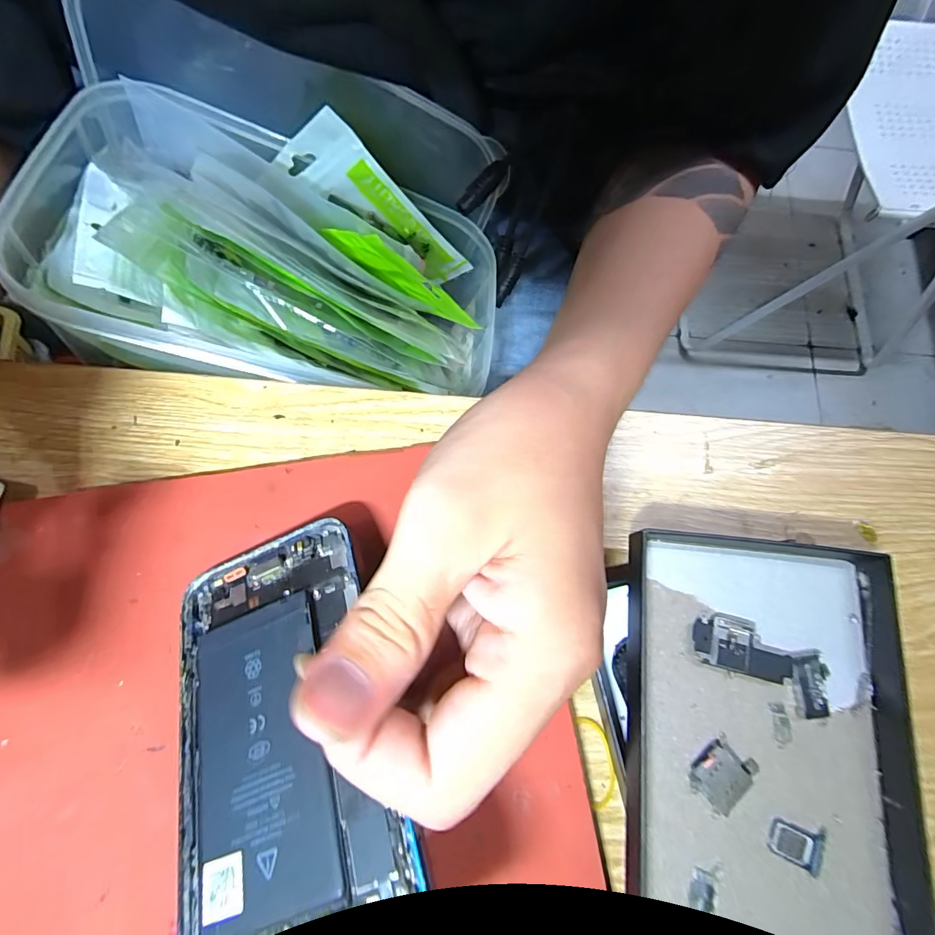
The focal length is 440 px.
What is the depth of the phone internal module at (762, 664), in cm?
16.6
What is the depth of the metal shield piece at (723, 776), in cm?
15.7
